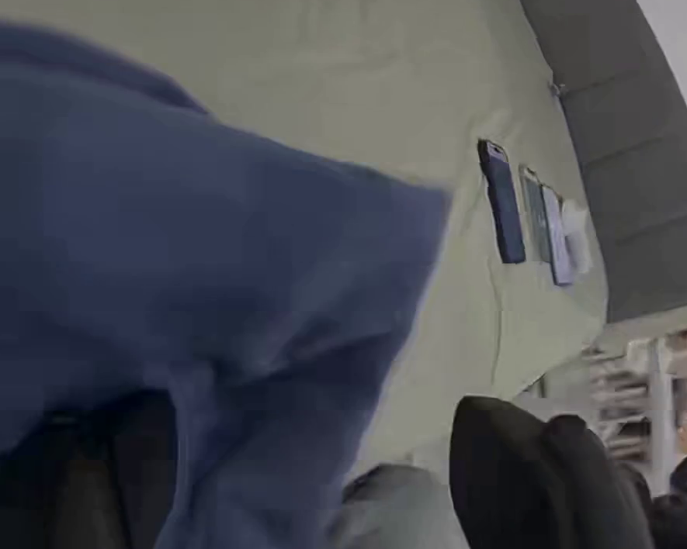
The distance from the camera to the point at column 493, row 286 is 430 mm.
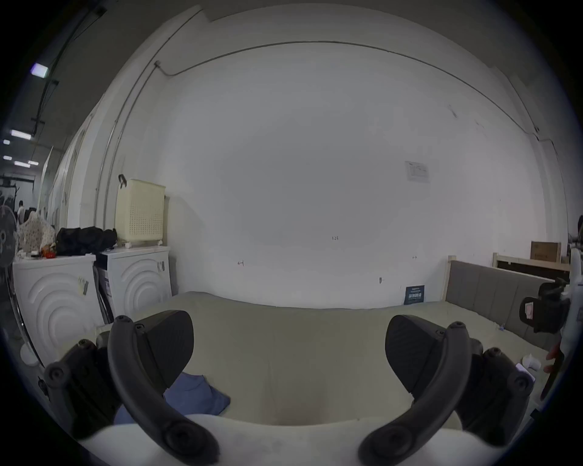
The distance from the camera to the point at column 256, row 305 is 1061 mm.
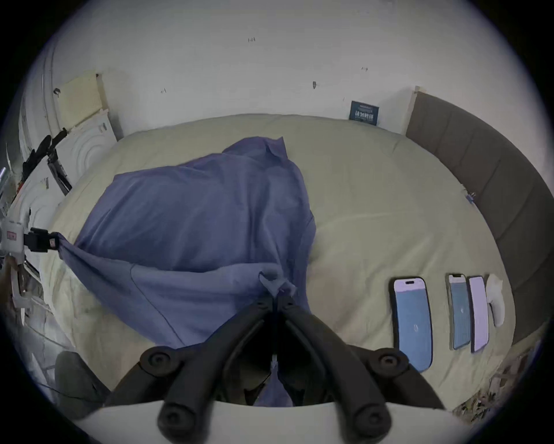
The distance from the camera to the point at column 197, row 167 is 342 mm.
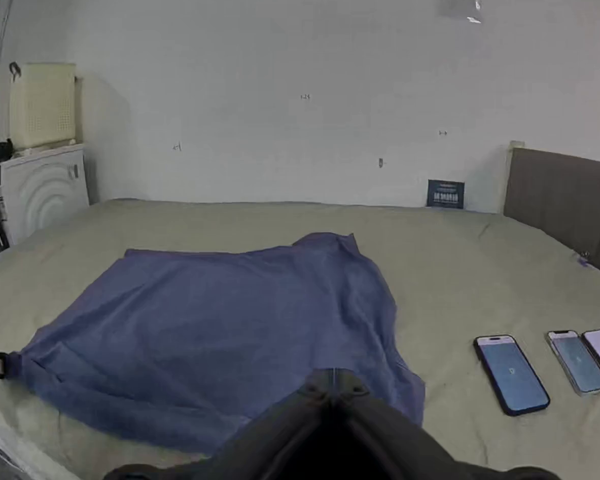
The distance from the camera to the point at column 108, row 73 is 1230 mm.
